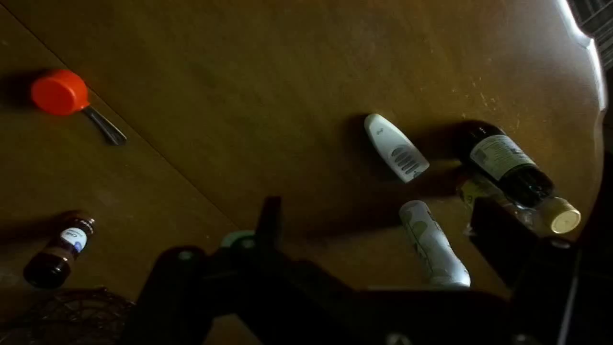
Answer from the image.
Looking at the white remote seen at (395,147), how wide is it? No need to be exact. Tell me briefly. Answer: That'd be about 2 inches.
Can you tell me which is farther away, the dark jar seen at (59,249) or the yellow cap seen at (564,218)? Tell me briefly. Answer: I think the dark jar.
For this image, determine the depth of the white spray bottle seen at (433,244). No need to be exact. Tell me briefly. Answer: It's 21 inches away.
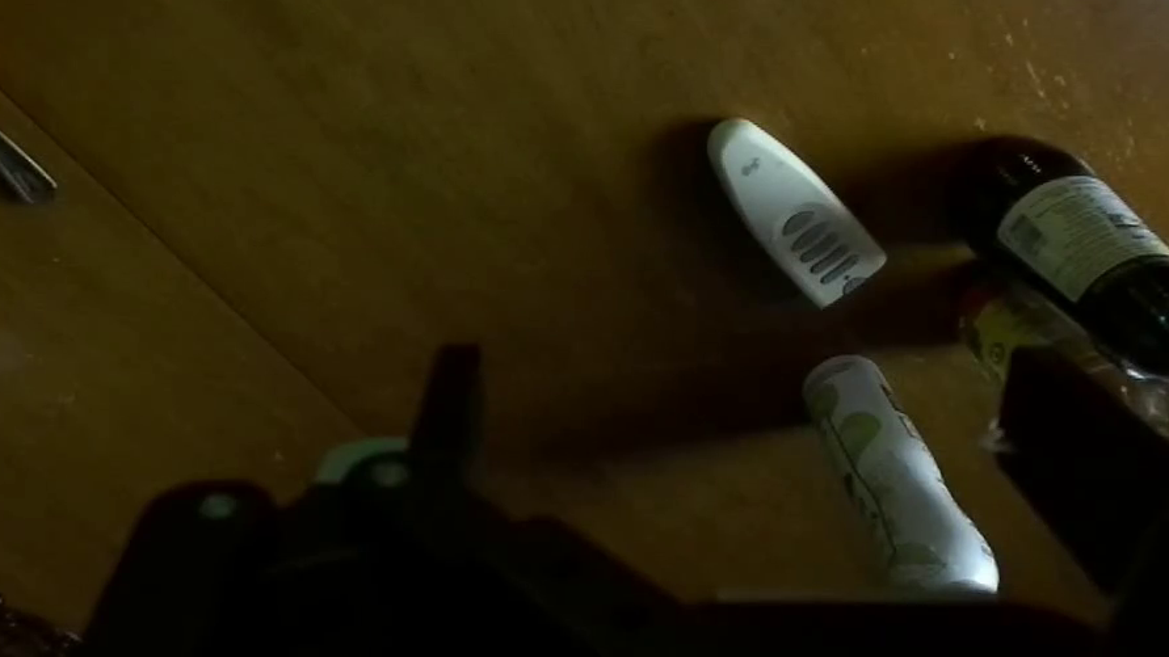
Looking at the white remote control seen at (797,211), how wide is it? No need to be exact. Tell me briefly. Answer: That'd be about 2 inches.
Can you tell me which is farther away, the dark gold-capped bottle seen at (1088,239) or the white remote control seen at (797,211)? Tell me briefly. Answer: I think the white remote control.
For this image, determine the depth of the white spray can seen at (896,477). No need to be exact. Tell me briefly. Answer: It's 21 inches away.
